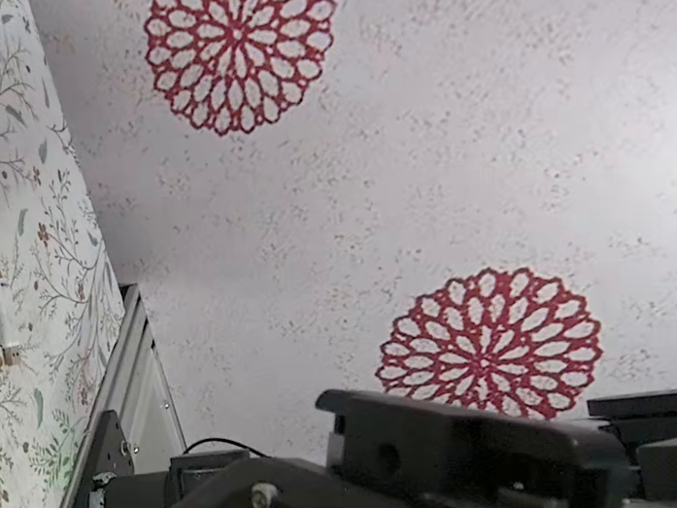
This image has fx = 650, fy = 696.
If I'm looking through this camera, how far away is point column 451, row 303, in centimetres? 83.3cm
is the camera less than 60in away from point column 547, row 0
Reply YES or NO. YES
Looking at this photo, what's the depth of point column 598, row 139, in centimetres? 78.1cm
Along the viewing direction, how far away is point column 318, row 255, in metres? 0.782m
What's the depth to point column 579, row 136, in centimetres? 77.7cm
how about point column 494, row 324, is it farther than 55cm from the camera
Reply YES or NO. YES
